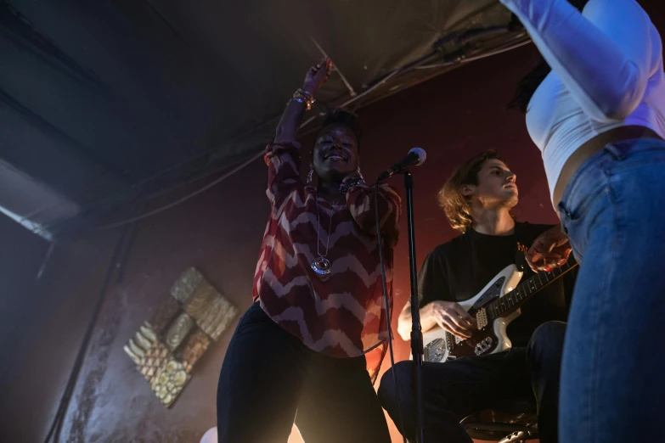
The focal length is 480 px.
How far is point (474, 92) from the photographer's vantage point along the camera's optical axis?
3004 millimetres

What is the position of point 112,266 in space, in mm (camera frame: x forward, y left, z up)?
(4148, 1886, -390)

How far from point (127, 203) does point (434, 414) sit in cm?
395

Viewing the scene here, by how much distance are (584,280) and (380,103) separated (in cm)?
294

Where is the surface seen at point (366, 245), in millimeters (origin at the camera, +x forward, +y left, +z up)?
(1658, -116, -83)

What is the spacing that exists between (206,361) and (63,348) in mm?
1649

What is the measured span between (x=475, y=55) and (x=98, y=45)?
2.54 m

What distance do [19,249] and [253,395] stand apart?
4.53 m

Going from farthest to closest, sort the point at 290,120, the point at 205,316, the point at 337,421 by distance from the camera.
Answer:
the point at 205,316 → the point at 290,120 → the point at 337,421

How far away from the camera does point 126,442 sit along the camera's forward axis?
3061 millimetres

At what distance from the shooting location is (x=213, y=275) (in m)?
3.45

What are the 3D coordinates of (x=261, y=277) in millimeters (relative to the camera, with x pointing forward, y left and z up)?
(1585, 234, -185)

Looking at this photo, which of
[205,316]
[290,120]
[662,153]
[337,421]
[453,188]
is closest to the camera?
[662,153]

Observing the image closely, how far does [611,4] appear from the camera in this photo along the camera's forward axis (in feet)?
2.87

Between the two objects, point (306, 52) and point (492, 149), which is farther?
point (306, 52)

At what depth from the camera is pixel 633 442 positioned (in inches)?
23.0

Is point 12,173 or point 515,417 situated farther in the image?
point 12,173

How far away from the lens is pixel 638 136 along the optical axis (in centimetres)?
77

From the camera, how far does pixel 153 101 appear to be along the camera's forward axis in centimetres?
383

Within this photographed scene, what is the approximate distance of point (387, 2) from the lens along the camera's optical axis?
120 inches

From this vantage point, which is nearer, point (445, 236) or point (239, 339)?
point (239, 339)

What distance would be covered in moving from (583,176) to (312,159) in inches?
54.9

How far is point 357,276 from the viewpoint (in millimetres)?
1582
